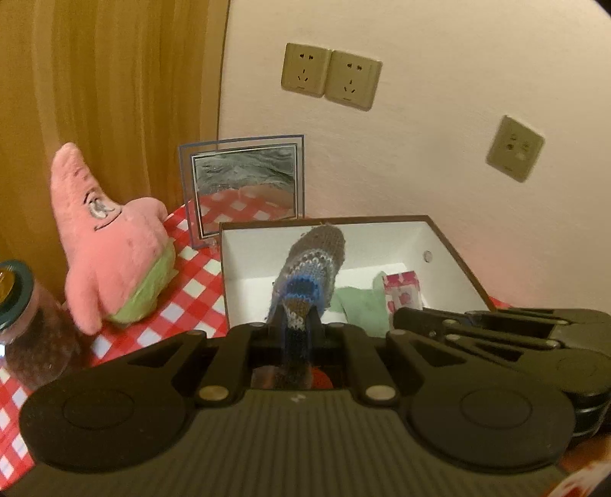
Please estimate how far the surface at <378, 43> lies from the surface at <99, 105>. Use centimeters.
Approximately 42.3 centimeters.

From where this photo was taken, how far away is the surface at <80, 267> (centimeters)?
Approximately 25.6 centimeters.

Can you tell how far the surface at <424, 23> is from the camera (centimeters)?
Approximately 30.6 centimeters.

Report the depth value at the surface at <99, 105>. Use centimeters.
Approximately 28.7 centimeters.

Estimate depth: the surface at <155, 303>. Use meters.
Approximately 0.364 meters.

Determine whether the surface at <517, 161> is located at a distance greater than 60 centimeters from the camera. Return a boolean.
False

